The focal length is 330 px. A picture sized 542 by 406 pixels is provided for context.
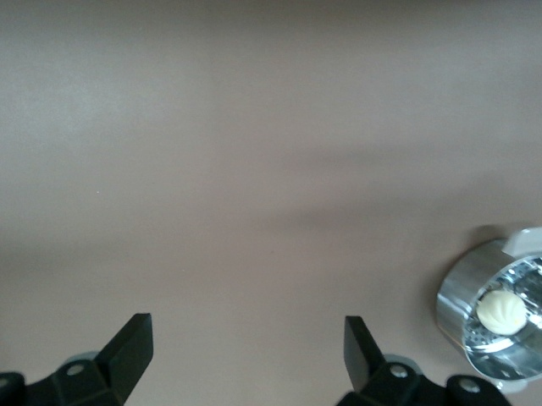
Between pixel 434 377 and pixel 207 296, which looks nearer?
pixel 207 296

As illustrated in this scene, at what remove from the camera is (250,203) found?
51.1 centimetres

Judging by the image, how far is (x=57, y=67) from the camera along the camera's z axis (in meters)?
0.435

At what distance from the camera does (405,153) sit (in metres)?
0.521

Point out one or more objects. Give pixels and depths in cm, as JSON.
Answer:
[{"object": "steel steamer basket", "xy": [449, 305], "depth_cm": 55.5}, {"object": "white bun", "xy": [500, 310], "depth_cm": 56.6}]

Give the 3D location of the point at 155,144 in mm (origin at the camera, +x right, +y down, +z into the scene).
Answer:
(-171, -87, 473)

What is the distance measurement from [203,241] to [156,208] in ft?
0.289

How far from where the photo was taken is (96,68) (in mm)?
441

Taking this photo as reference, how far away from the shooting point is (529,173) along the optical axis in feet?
1.824

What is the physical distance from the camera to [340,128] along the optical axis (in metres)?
0.499

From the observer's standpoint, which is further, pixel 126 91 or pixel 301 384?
pixel 301 384

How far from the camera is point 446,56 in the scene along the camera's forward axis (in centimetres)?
49.2

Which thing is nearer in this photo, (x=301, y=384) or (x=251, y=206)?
(x=251, y=206)

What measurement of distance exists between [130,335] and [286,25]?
452 millimetres

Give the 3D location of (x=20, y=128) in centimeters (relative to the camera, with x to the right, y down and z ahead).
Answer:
(-34.8, -10.5, 44.7)

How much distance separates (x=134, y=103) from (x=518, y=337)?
79.8 centimetres

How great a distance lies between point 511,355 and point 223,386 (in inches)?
21.34

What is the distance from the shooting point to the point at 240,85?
0.468m
